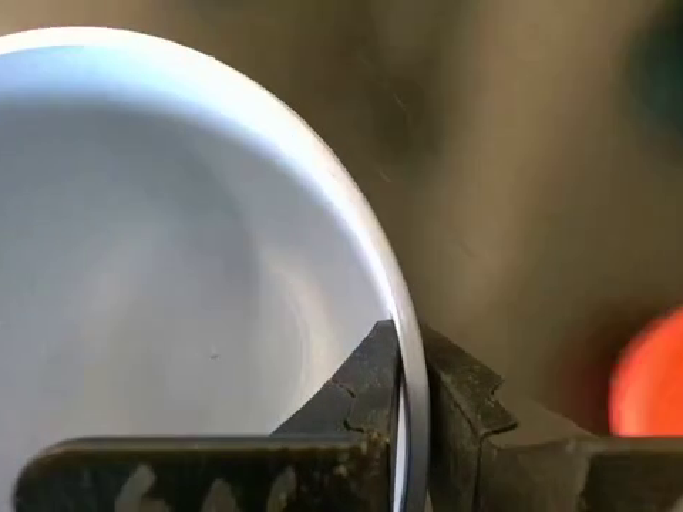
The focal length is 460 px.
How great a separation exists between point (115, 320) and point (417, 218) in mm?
228

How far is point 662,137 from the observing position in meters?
0.32

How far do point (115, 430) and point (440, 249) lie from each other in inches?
9.39

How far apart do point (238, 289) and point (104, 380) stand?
53 millimetres

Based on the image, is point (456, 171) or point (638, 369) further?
point (456, 171)

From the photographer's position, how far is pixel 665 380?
28.1 centimetres

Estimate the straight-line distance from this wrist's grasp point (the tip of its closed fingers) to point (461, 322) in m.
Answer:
0.23

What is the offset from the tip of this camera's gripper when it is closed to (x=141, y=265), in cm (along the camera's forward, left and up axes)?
(3.9, 7.8, 1.7)

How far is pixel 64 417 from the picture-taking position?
14.8cm

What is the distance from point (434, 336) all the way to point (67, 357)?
0.396 ft

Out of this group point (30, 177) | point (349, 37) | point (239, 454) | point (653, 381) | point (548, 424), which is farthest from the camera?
point (349, 37)

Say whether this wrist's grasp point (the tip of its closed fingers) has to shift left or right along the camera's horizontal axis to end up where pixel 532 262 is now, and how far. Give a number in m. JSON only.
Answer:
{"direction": "right", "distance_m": 0.121}

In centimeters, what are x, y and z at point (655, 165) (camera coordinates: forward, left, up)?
(31.4, -22.2, 6.4)

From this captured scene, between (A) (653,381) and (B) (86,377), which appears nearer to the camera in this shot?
(B) (86,377)

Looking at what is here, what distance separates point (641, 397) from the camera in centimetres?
25.1

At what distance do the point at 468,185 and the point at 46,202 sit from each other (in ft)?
0.87

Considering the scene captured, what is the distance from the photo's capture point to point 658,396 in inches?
11.11

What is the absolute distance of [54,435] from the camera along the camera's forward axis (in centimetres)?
14.6

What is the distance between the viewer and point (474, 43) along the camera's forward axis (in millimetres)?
338

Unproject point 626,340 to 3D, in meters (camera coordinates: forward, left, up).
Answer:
(0.307, -0.197, -0.058)

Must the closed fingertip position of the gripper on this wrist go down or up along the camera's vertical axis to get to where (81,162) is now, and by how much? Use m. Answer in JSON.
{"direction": "up", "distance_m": 0.046}

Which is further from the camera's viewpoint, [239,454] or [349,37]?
[349,37]

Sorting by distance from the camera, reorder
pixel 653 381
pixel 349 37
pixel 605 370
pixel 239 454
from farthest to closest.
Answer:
1. pixel 349 37
2. pixel 605 370
3. pixel 653 381
4. pixel 239 454

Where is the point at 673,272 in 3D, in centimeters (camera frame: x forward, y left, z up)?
(30.7, -23.0, -1.1)

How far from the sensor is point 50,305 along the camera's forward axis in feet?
0.48

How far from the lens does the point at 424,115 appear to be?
0.34 metres
